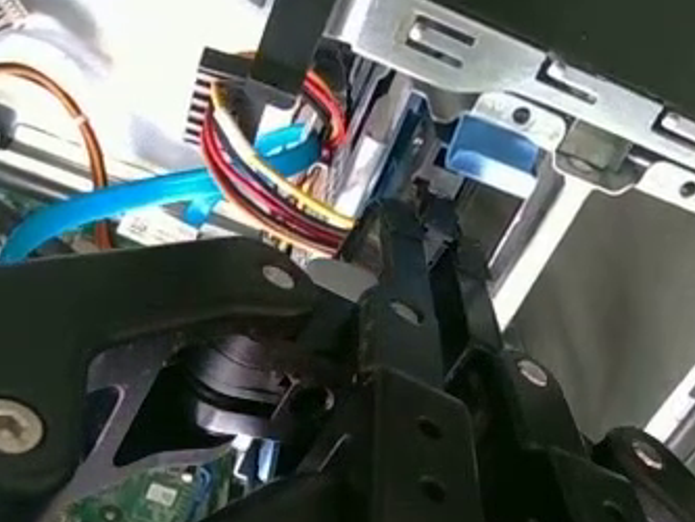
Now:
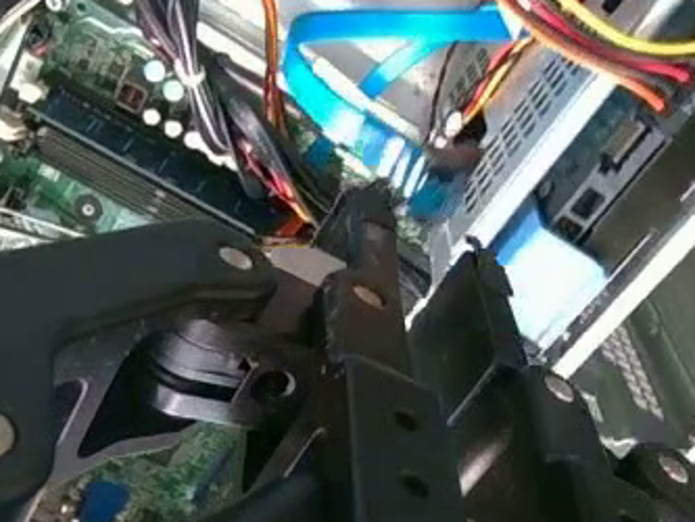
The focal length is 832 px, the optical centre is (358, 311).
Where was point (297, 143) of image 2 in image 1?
hidden
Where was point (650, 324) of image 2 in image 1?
hidden
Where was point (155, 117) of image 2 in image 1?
hidden
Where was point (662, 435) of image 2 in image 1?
out of view
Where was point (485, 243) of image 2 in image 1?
hidden
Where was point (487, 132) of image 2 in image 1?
hidden
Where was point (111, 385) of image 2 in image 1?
on the gripper
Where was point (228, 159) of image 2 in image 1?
hidden
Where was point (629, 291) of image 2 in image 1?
hidden
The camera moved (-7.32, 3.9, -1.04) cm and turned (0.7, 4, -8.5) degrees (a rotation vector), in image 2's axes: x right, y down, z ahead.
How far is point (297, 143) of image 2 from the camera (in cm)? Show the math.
In image 1: hidden, so can't triangulate
Estimated depth ≈ 29.1 cm
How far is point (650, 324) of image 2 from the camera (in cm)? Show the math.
In image 1: hidden, so can't triangulate
Estimated depth ≈ 30.2 cm
